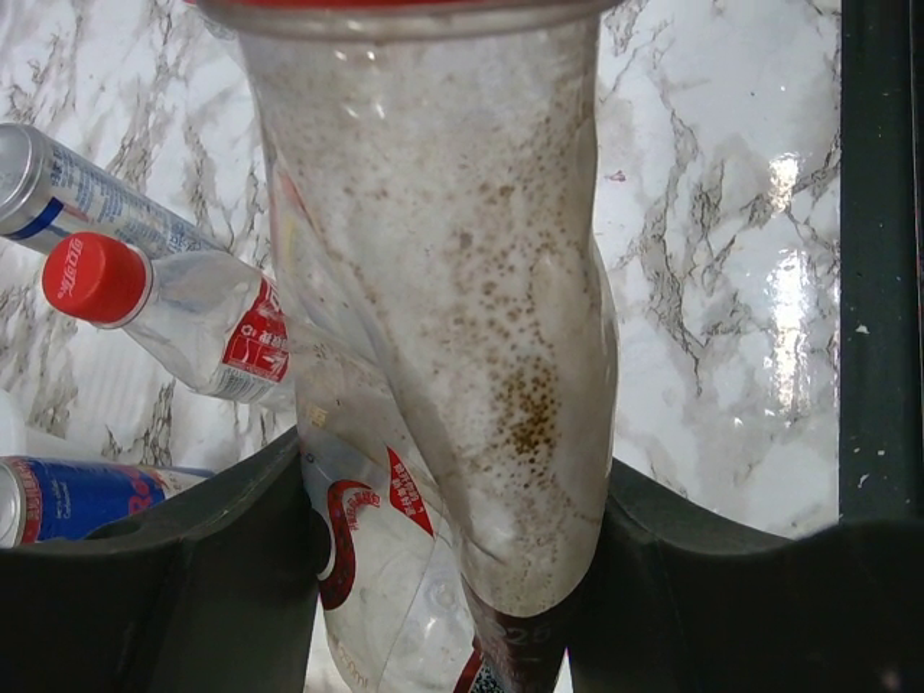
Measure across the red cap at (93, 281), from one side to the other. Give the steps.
Physical span ≈ 2.8 cm
Edges: (83, 318), (107, 238)
Span in pixels = sqrt((107 - 83)^2 + (318 - 238)^2) = 84 px
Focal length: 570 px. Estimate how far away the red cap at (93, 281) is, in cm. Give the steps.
Depth = focal length * physical span / span in pixels = 570 * 2.8 / 84 = 19.0 cm
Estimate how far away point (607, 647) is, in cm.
8.2
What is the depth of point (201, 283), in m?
0.225
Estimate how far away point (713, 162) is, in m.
0.300
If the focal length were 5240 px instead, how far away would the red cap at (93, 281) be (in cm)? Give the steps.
Depth = focal length * physical span / span in pixels = 5240 * 2.8 / 84 = 174.7 cm
